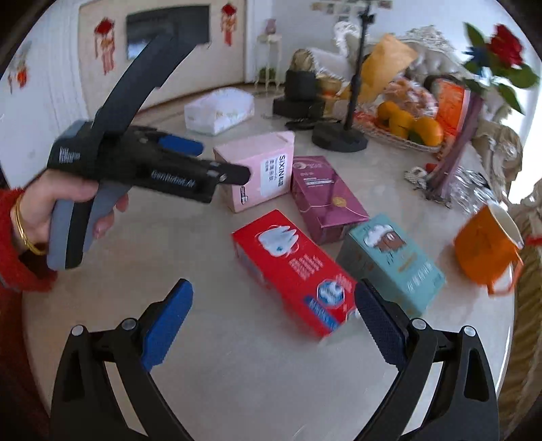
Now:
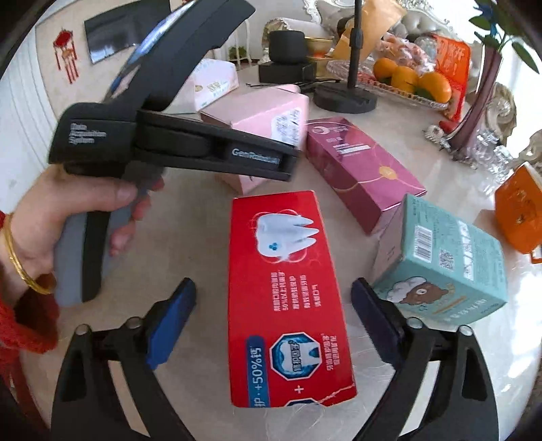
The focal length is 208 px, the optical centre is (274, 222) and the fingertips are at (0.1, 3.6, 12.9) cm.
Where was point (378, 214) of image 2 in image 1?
[320, 231]
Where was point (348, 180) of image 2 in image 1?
[306, 204]
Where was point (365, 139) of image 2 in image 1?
[332, 175]
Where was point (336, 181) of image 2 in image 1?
[300, 205]
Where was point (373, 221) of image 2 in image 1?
[318, 235]
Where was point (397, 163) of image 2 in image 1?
[351, 195]
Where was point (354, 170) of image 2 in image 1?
[313, 197]
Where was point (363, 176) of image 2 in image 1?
[318, 202]
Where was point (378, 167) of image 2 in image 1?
[333, 197]
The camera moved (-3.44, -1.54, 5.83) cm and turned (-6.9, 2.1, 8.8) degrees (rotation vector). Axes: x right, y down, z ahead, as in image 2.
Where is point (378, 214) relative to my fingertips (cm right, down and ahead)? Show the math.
Match in image 1: (320, 231)
Lens distortion: too large to triangulate
Depth by eye: about 12.2 cm
Right of the camera: about 6.7 cm
Down from the camera: about -0.5 cm
Offset = (right, down, depth) - fingertips = (6.7, -0.5, 12.2) - (0.1, 3.6, 12.9) = (6.6, -4.1, -0.7) cm
Is that point where the fingertips would close? no
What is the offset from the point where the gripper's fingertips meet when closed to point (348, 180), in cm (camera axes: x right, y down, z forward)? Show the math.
Match in image 1: (306, 204)
Lens distortion: small
With the camera's turn undone = (306, 204) rotated by (6.9, -2.1, -8.8) degrees = (294, 174)
Parallax in x = 294 - 348 = -54 px
Pixels from centre = 294 - 274 = 20 px
Depth = (focal length * move right - pixels from centre * move ahead) / parallax = (208 * (-3.44) - 20 * 5.83) / (-54) = (-715.52 - 116.6) / (-54) = -832.12 / (-54) = 15.4 cm
Right of the camera: about 5.8 cm
Down from the camera: about -3.3 cm
Offset = (right, down, depth) - fingertips = (5.8, -3.3, 15.4) - (0.1, 3.6, 12.9) = (5.7, -6.9, 2.5) cm
Is that point where the fingertips would close? no
